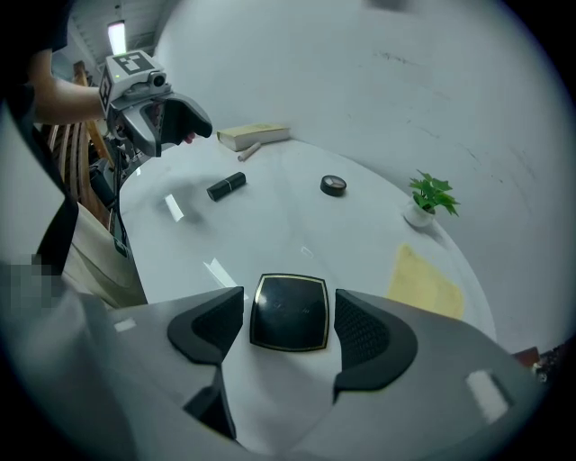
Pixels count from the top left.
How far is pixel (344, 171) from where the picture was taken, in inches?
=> 12.6 inches, roughly.
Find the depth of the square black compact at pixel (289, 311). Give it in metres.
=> Roughly 0.107 metres from the viewpoint.
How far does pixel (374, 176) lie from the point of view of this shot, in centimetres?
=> Maybe 32.9 centimetres.
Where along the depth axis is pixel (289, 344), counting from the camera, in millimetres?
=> Approximately 91 millimetres.
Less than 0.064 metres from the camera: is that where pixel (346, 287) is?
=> no
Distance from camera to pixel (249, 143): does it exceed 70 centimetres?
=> no
